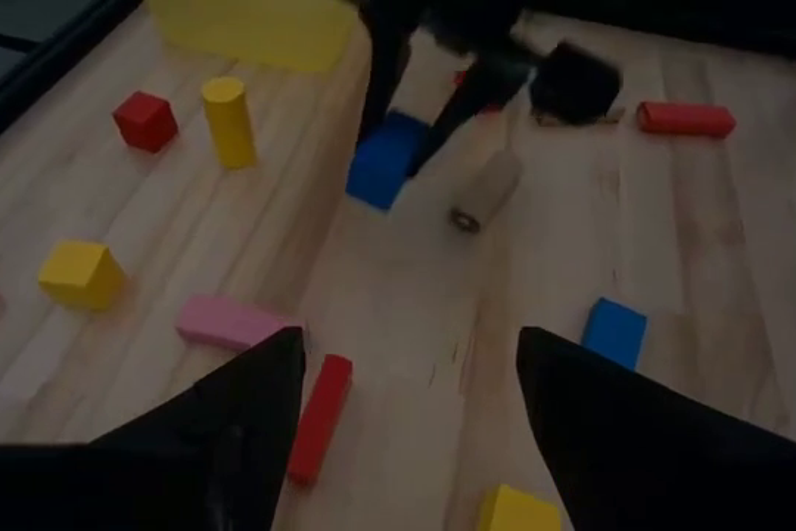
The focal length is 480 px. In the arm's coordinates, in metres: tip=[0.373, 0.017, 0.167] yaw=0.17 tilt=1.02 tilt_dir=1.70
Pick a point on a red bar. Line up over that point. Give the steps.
Red bar: pixel (333, 381)
Where the gripper would land: (371, 510)
Offset right in the picture ≈ -0.021 m
Offset up in the picture ≈ 0.054 m
Picture right, in the arm's axes = (cos(yaw), sin(yaw)) = (cos(0.17), sin(0.17)) = (0.986, 0.169)
Picture up, in the arm's axes = (-sin(yaw), cos(yaw)) = (-0.169, 0.986)
Move = offset right × picture right + offset up × picture up = -0.021 × (0.986, 0.169) + 0.054 × (-0.169, 0.986) = (-0.030, 0.050) m
Target = tip + move = (0.373, 0.017) + (-0.030, 0.050) = (0.343, 0.067) m
Distance to move = √((-0.030)² + 0.050²) = 0.058 m
Lined up already (within 0.02 m)? 0.058 ≥ 0.02, so no
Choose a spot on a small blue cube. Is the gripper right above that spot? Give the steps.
Small blue cube: pixel (386, 149)
Where the gripper would land: (371, 510)
Offset right in the picture ≈ 0.003 m
Offset up in the picture ≈ 0.166 m
Picture right, in the arm's axes = (cos(yaw), sin(yaw)) = (cos(0.17), sin(0.17)) = (0.986, 0.169)
Picture up, in the arm's axes = (-sin(yaw), cos(yaw)) = (-0.169, 0.986)
Move = offset right × picture right + offset up × picture up = 0.003 × (0.986, 0.169) + 0.166 × (-0.169, 0.986) = (-0.025, 0.164) m
Target = tip + move = (0.373, 0.017) + (-0.025, 0.164) = (0.348, 0.181) m
Distance to move = √((-0.025)² + 0.164²) = 0.166 m
Lined up (within 0.02 m)? 0.166 ≥ 0.02, so no
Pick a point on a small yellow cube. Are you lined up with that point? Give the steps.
Small yellow cube: pixel (81, 278)
Where the gripper would land: (371, 510)
Offset right in the picture ≈ -0.168 m
Offset up in the picture ≈ 0.111 m
Picture right, in the arm's axes = (cos(yaw), sin(yaw)) = (cos(0.17), sin(0.17)) = (0.986, 0.169)
Picture up, in the arm's axes = (-sin(yaw), cos(yaw)) = (-0.169, 0.986)
Move = offset right × picture right + offset up × picture up = -0.168 × (0.986, 0.169) + 0.111 × (-0.169, 0.986) = (-0.184, 0.081) m
Target = tip + move = (0.373, 0.017) + (-0.184, 0.081) = (0.189, 0.098) m
Distance to move = √((-0.184)² + 0.081²) = 0.201 m
Lined up (within 0.02 m)? 0.201 ≥ 0.02, so no
